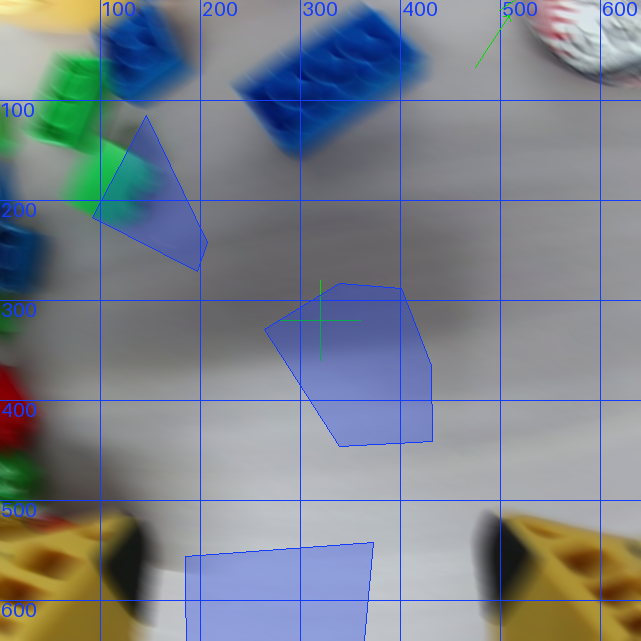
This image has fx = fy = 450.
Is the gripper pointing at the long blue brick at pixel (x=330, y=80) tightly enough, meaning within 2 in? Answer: no
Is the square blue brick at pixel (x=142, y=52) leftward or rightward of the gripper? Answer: left
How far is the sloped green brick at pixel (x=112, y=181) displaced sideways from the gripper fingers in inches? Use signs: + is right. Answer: -3.6
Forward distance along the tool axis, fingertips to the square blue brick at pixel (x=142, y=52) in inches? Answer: 5.7
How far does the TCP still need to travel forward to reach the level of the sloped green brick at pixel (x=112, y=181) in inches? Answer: 4.5
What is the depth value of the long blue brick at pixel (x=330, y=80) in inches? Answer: 6.0
